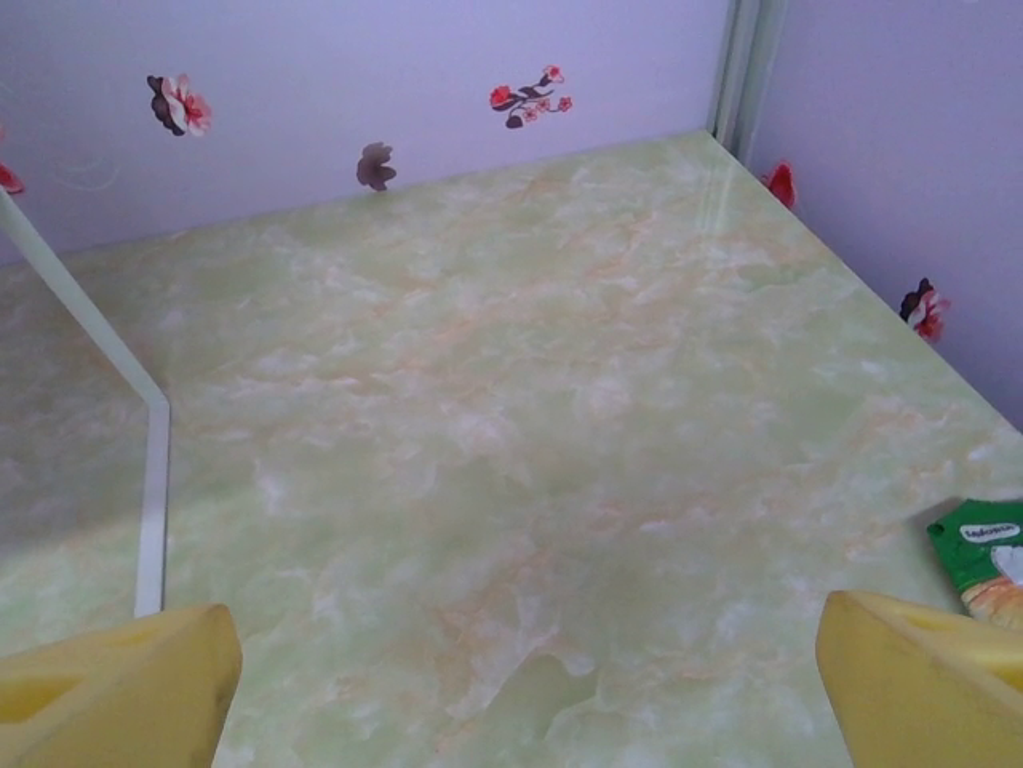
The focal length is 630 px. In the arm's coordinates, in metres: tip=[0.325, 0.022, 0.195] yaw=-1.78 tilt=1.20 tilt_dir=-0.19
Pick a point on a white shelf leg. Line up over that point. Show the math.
White shelf leg: pixel (16, 224)
Going straight down, the gripper lands: below the image
Offset right in the image: about -0.223 m
Offset up in the image: about 0.203 m
Image right, in the arm's axes = (cos(yaw), sin(yaw)) = (cos(-1.78), sin(-1.78)) = (-0.208, -0.978)
Image up, in the arm's axes = (-sin(yaw), cos(yaw)) = (0.978, -0.208)
Move = offset right * image right + offset up * image up = -0.223 * (-0.208, -0.978) + 0.203 * (0.978, -0.208) = (0.245, 0.176) m
Target = tip + move = (0.325, 0.022) + (0.245, 0.176) = (0.570, 0.198) m
Distance to move = sqrt(0.245^2 + 0.176^2) = 0.302 m
Already lined up (within 0.02 m)? 0.302 >= 0.02, so no
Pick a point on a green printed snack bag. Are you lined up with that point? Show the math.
Green printed snack bag: pixel (979, 540)
Going straight down, the gripper lands: below the image
Offset right in the image: about 0.193 m
Offset up in the image: about 0.101 m
Image right, in the arm's axes = (cos(yaw), sin(yaw)) = (cos(-1.78), sin(-1.78)) = (-0.208, -0.978)
Image up, in the arm's axes = (-sin(yaw), cos(yaw)) = (0.978, -0.208)
Move = offset right * image right + offset up * image up = 0.193 * (-0.208, -0.978) + 0.101 * (0.978, -0.208) = (0.059, -0.210) m
Target = tip + move = (0.325, 0.022) + (0.059, -0.210) = (0.384, -0.188) m
Distance to move = sqrt(0.059^2 + (-0.210)^2) = 0.218 m
Lined up (within 0.02 m)? 0.218 >= 0.02, so no
